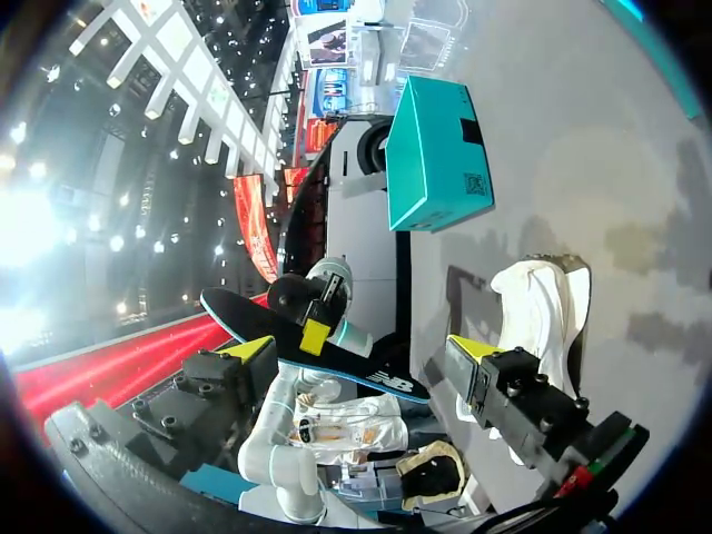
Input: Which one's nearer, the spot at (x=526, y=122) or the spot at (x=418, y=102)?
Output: The spot at (x=526, y=122)
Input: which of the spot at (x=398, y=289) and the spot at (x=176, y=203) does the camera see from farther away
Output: The spot at (x=176, y=203)
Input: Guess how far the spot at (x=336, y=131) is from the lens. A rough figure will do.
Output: 2738 millimeters
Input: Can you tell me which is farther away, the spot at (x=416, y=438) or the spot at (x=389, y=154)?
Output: The spot at (x=416, y=438)
